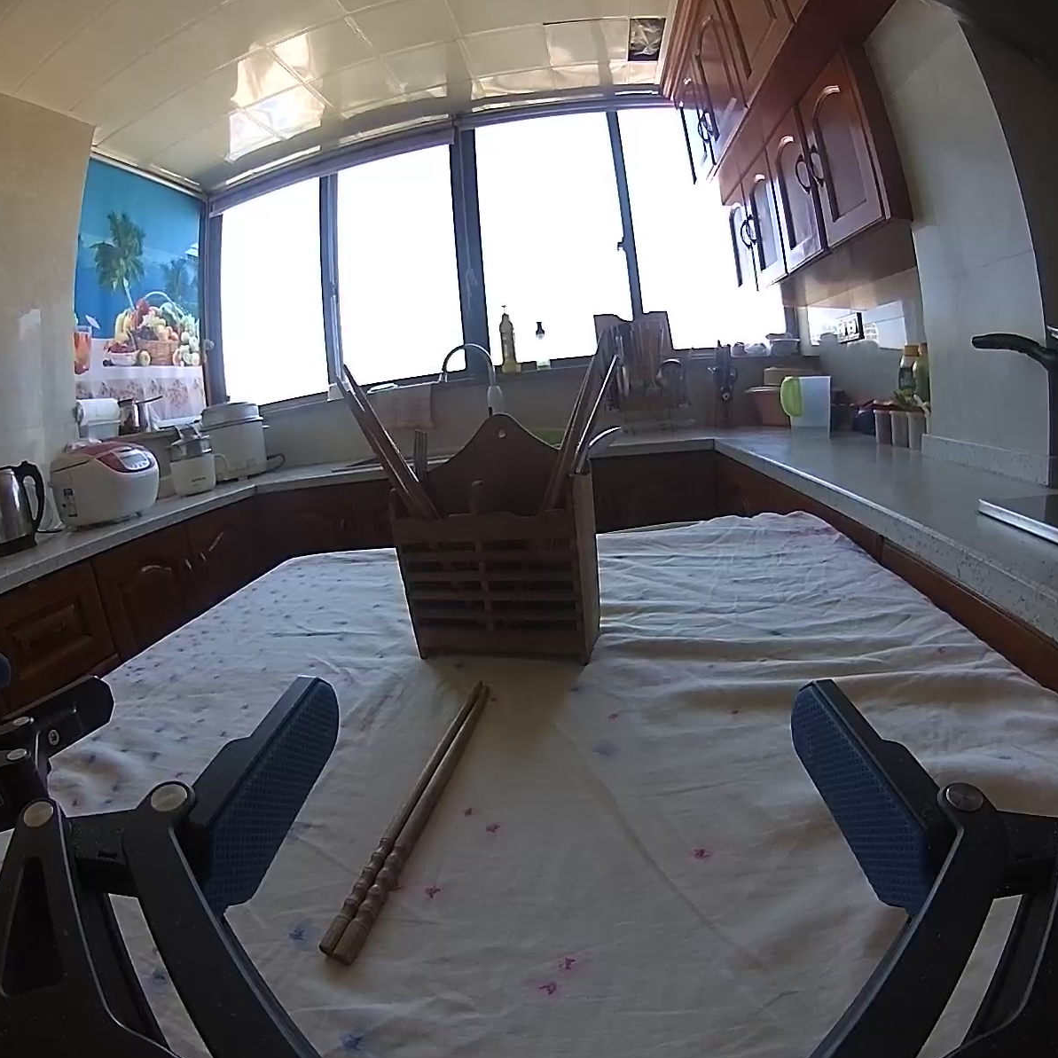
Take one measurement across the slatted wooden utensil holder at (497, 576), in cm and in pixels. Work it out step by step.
True size ≈ 19.1 cm
Edges: (487, 418), (501, 654)
Apparent size = √((501 - 487)² + (654 - 418)²) = 236 px
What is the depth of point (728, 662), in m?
0.37
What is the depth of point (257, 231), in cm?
206.9
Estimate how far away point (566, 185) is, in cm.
198.8
